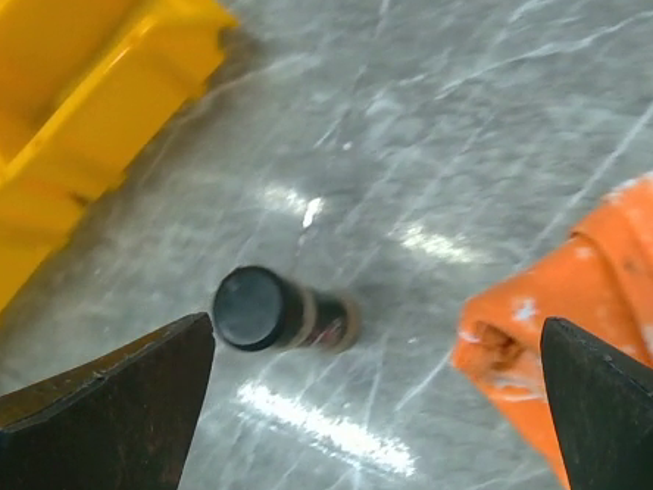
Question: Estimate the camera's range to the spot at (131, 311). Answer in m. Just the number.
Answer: 0.429

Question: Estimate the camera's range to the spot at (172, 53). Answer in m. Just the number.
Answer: 0.397

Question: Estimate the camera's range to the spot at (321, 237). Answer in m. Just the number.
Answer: 0.386

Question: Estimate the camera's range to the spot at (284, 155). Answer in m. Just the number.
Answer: 0.408

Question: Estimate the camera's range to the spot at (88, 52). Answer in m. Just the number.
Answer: 0.482

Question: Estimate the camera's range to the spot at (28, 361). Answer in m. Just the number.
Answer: 0.455

